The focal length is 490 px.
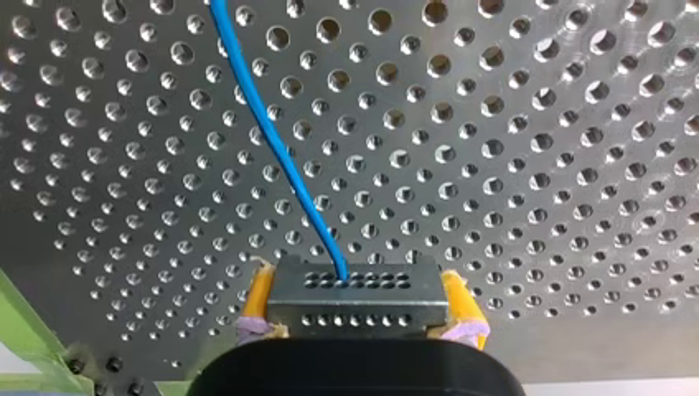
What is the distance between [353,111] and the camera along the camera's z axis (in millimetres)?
210

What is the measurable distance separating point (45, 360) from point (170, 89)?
0.816 feet

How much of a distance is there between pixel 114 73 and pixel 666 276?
0.913 feet

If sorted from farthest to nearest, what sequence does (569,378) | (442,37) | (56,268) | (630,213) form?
1. (569,378)
2. (56,268)
3. (630,213)
4. (442,37)

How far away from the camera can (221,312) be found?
0.298 m

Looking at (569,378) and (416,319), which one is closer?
(416,319)

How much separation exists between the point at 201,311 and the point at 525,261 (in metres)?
0.189

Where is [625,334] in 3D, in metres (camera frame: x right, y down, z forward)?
(0.156, 0.069, 0.283)

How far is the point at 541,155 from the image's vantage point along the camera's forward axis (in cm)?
21.6

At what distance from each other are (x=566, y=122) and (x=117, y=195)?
212 mm

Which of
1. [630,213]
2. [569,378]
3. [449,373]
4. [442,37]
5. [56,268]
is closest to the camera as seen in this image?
[449,373]

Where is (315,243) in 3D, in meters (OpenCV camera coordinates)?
(-0.019, 0.016, 0.258)

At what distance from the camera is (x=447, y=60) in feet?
0.644

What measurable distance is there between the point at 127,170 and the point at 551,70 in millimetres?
195

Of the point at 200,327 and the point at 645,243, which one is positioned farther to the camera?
the point at 200,327

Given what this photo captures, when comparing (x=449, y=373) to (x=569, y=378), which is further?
(x=569, y=378)

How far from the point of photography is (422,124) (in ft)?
0.693

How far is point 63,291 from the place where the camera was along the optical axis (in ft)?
0.977

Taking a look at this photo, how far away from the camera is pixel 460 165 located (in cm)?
22.3

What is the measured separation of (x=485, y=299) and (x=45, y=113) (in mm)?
235

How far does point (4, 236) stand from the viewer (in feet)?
0.894

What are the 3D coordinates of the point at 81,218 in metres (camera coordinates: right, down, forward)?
(-0.141, 0.003, 0.260)

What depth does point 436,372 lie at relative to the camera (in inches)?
3.07
